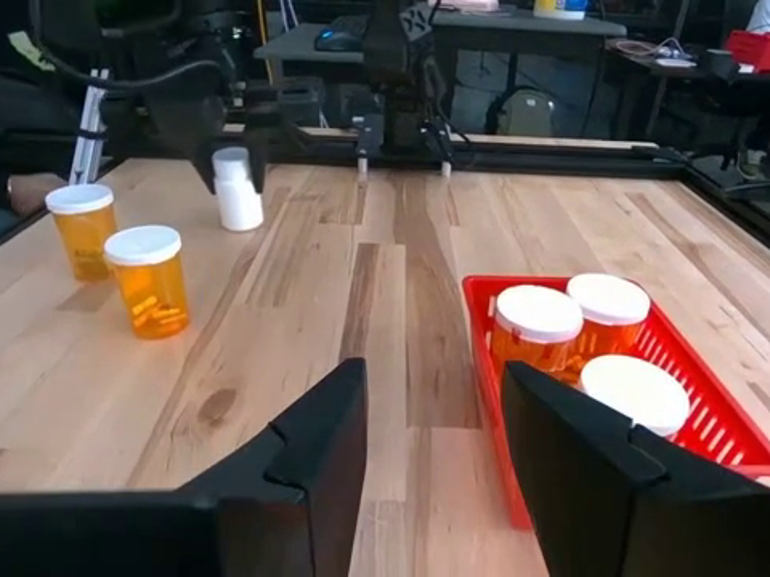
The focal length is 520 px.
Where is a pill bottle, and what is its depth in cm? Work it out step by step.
Location: (143, 249)
Endpoints: (140, 226), (152, 338)
Size in the image = sqrt((152 - 140)**2 + (338 - 226)**2) = 113 px
True size ~ 7.5 cm
Distance from the camera = focal length * true size / size in the image = 520 * 7.5 / 113 = 34.5 cm
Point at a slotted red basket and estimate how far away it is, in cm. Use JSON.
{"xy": [721, 433], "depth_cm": 23.5}
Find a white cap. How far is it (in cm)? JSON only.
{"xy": [624, 382], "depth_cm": 23.0}
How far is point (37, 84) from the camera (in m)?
0.699
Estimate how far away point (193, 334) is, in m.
0.360
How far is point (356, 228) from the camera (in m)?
0.518
